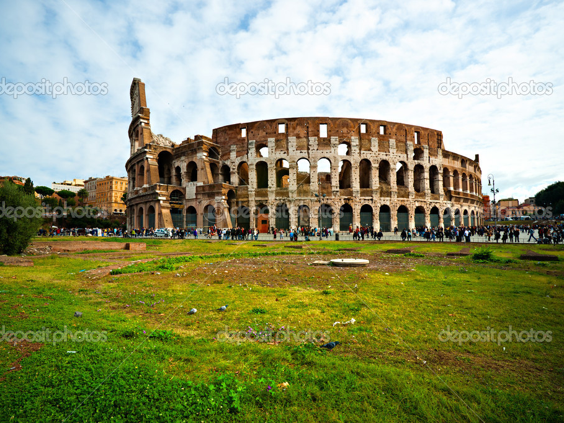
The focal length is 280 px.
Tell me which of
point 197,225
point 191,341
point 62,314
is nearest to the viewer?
point 191,341

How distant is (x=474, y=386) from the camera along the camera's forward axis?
305 centimetres

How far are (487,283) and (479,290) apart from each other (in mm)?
1210

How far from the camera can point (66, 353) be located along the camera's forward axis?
3.40 metres

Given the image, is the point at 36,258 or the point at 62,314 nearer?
the point at 62,314

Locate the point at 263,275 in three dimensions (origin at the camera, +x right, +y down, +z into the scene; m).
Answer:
(-0.64, 2.17, 9.45)

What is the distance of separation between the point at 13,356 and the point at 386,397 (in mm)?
4271

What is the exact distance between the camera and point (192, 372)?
3133 mm

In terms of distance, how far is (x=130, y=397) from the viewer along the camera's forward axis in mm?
2631

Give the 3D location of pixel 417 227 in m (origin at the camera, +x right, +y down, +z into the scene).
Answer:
(18.34, 2.14, 38.77)

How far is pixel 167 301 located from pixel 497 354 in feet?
19.1

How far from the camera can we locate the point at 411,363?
3539 mm

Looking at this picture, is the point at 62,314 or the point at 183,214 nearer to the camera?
the point at 62,314

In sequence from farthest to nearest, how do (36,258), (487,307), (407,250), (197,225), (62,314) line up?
1. (197,225)
2. (407,250)
3. (36,258)
4. (487,307)
5. (62,314)

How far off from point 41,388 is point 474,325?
602 cm

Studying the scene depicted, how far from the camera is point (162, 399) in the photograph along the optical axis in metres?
2.64

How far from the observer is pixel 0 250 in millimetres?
12857

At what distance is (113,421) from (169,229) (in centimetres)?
3434

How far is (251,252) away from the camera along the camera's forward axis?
16902mm

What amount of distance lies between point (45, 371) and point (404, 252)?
662 inches

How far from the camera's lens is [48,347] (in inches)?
139

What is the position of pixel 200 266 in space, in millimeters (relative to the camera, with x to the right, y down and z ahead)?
(-3440, 2293, 11622)

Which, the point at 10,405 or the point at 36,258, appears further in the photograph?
the point at 36,258
